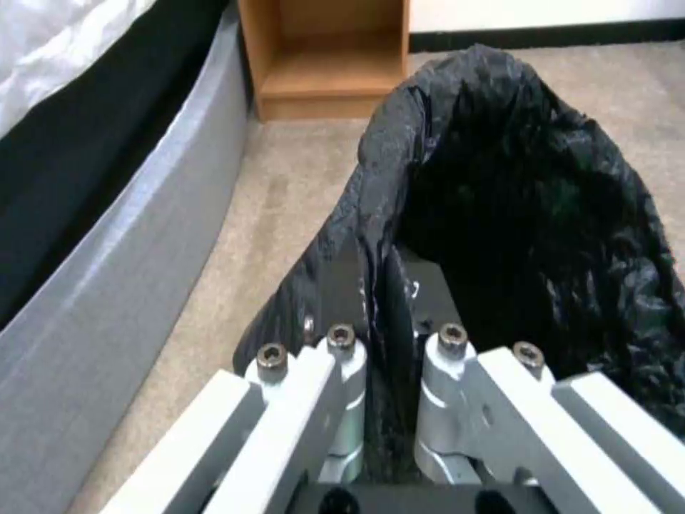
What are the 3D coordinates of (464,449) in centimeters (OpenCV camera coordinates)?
(3.2, 3.8, 9.1)

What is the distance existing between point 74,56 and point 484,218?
492mm

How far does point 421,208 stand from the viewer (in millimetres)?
194

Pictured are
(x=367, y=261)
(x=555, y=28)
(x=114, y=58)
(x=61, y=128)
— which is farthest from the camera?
(x=555, y=28)

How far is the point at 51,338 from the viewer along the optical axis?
402 mm

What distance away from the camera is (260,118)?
3.194ft

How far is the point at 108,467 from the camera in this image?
48.4cm

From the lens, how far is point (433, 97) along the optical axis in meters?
0.167

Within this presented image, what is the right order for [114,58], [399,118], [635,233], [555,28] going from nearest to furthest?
[399,118], [635,233], [114,58], [555,28]

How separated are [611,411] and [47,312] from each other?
52.5cm

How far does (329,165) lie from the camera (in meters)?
0.842

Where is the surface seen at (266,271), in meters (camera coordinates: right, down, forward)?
(-0.143, 0.021, 0.671)

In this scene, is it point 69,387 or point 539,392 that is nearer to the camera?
point 539,392

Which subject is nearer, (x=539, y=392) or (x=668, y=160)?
(x=539, y=392)

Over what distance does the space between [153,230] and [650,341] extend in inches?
22.74

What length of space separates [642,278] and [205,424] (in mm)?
229

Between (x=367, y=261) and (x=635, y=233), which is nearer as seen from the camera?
(x=367, y=261)

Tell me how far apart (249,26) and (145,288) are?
55.6cm

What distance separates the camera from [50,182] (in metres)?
0.418

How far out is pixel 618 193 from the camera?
19.1 cm

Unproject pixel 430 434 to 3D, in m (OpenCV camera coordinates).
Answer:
(0.025, 0.036, 0.095)

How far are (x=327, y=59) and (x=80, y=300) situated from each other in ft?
2.615

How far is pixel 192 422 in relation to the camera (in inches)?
2.83
